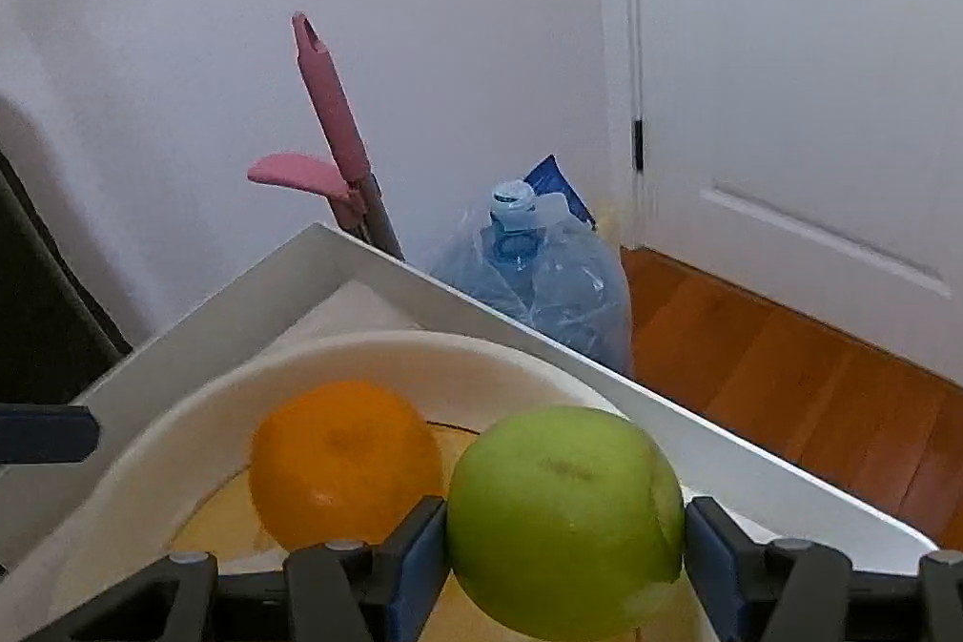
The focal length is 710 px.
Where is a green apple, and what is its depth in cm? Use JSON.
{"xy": [565, 521], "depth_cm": 11.8}
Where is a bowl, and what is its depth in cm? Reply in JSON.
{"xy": [173, 425], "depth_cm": 21.7}
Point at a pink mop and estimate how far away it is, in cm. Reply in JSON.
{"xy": [335, 139], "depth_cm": 42.0}
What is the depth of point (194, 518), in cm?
22.1
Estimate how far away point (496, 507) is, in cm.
12.2
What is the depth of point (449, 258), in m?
1.070
